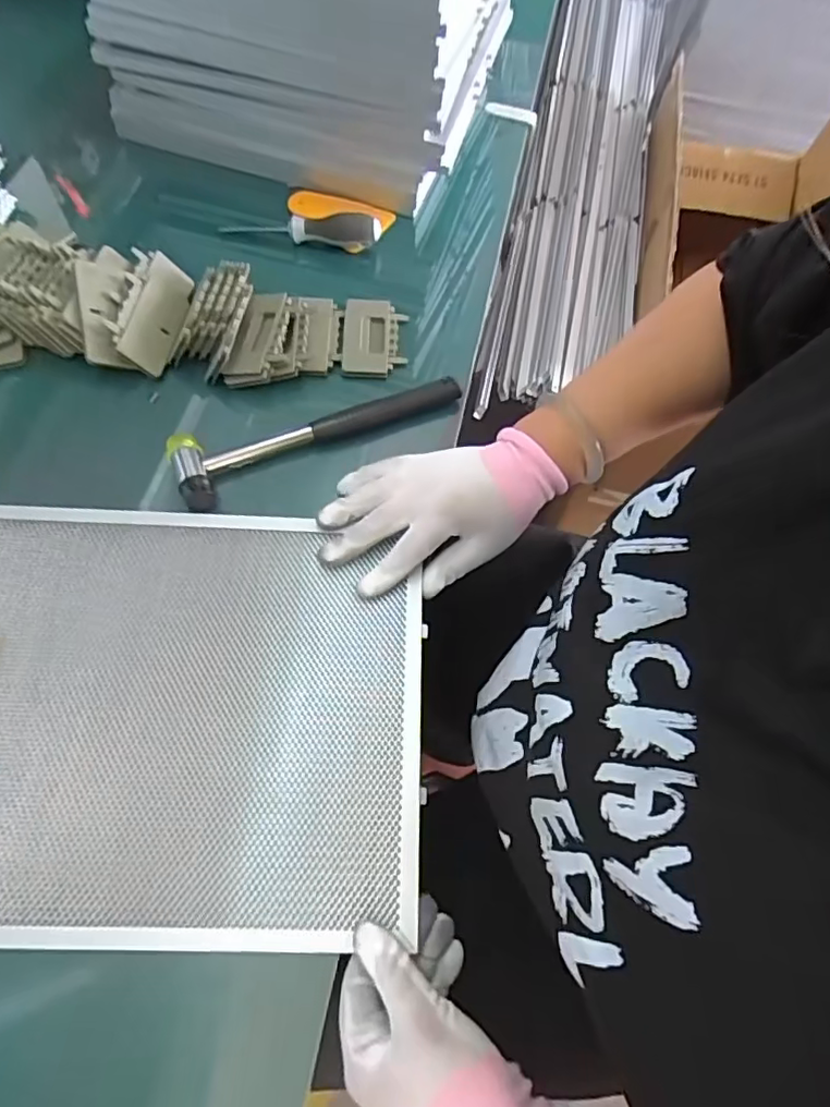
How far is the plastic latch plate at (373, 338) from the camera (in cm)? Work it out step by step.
Edge pixels: (373, 300), (373, 377)
Actual size ≈ 7.1 cm
Size in pixels = 377 - 300 = 77 px
Focal length ≈ 610 px
Distance from the camera = focal length · actual size / size in pixels = 610 · 7.1 / 77 = 56.2 cm
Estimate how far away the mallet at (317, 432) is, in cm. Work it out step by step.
Edge pixels: (169, 460), (460, 397)
Actual size ≈ 24.4 cm
Size in pixels = √((460 - 169)² + (460 - 397)²) = 298 px
Distance from the camera = focal length · actual size / size in pixels = 610 · 24.4 / 298 = 49.9 cm
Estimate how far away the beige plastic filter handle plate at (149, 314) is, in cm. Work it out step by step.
Edge pixels: (172, 262), (135, 366)
Actual size ≈ 9.6 cm
Size in pixels = √((172 - 135)² + (366 - 262)²) = 110 px
Distance from the camera = focal length · actual size / size in pixels = 610 · 9.6 / 110 = 53.2 cm
